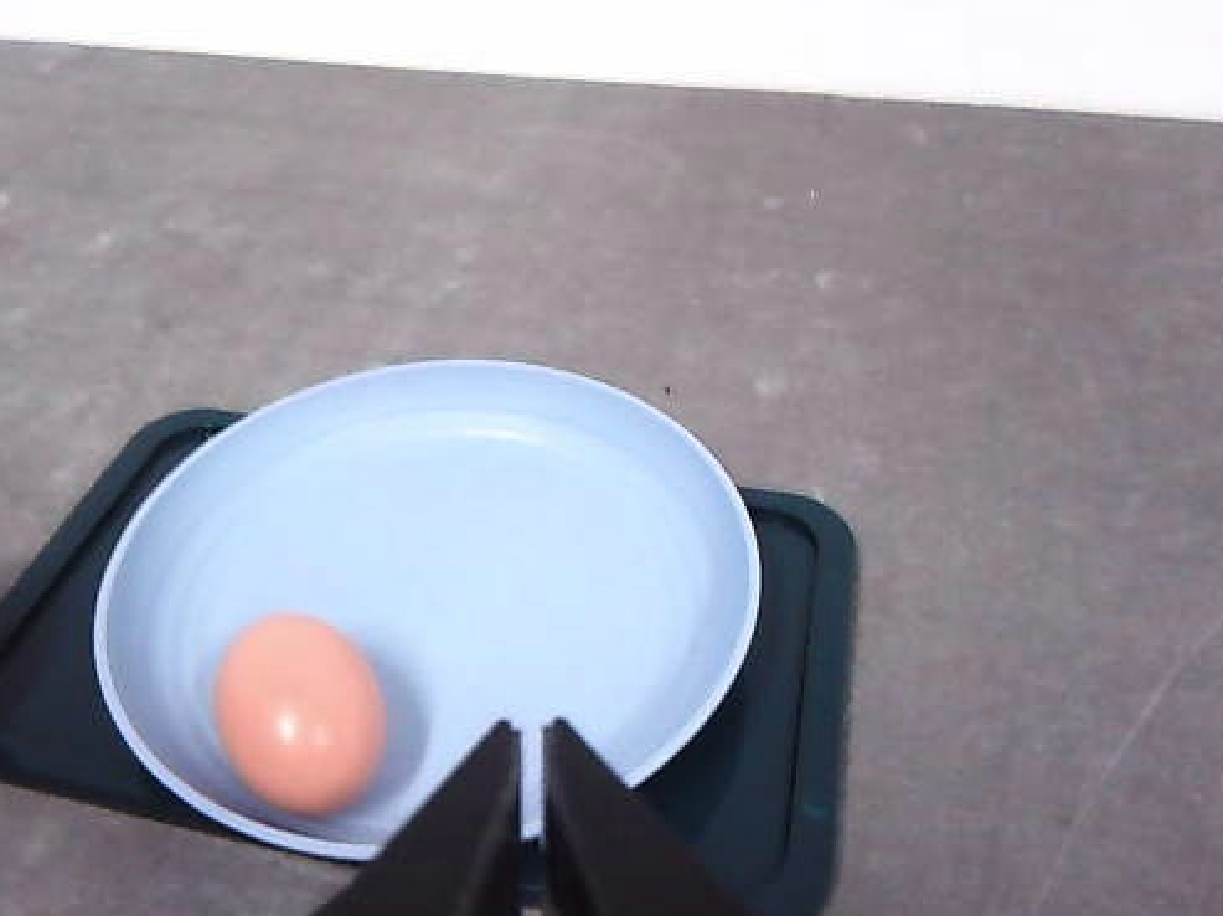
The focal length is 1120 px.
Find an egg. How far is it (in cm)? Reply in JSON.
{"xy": [298, 708], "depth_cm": 28.9}
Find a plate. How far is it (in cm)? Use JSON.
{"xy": [532, 547], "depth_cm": 37.5}
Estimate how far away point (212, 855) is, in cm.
30.8
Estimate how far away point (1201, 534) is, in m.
0.38
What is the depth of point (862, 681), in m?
0.34
